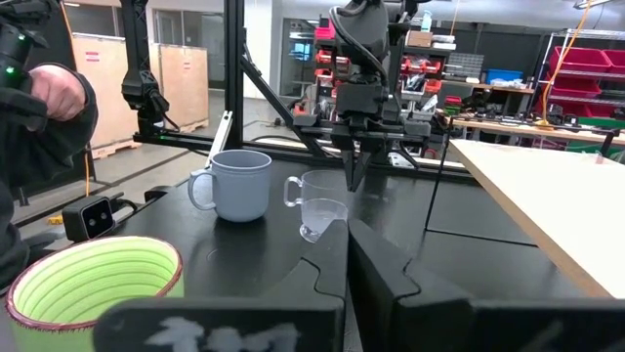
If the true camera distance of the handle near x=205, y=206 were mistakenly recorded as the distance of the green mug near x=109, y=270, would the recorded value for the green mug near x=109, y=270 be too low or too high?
Too high.
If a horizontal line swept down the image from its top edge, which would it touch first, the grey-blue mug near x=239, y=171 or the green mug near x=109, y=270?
The grey-blue mug.
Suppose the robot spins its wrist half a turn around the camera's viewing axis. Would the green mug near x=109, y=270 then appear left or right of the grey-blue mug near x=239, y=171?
Right.
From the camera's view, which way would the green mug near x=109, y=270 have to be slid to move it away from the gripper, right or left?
Left.
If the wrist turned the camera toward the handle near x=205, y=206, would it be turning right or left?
Left.
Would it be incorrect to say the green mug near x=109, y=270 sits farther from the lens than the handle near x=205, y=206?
Yes.
